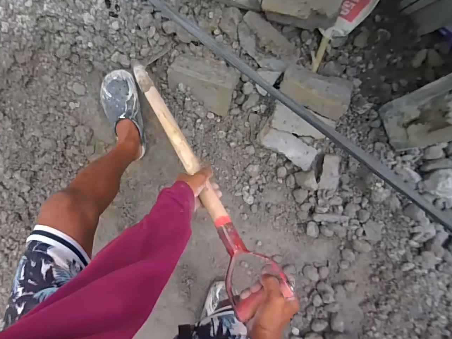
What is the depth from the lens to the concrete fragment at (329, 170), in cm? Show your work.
Opposite edges: (333, 154), (327, 190)
Physical size parallel to the image plane ≈ 12.1 cm
Apparent size = sqrt((333 - 327)^2 + (190 - 154)^2) = 36 px
Focal length ≈ 280 px
Distance from the camera = focal length * physical size / apparent size = 280 * 12.1 / 36 = 94.1 cm
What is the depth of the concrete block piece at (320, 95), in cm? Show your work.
Opposite edges: (282, 79), (349, 103)
Physical size parallel to the image plane ≈ 21.5 cm
Apparent size = sqrt((349 - 282)^2 + (103 - 79)^2) = 71 px
Distance from the camera = focal length * physical size / apparent size = 280 * 21.5 / 71 = 84.8 cm
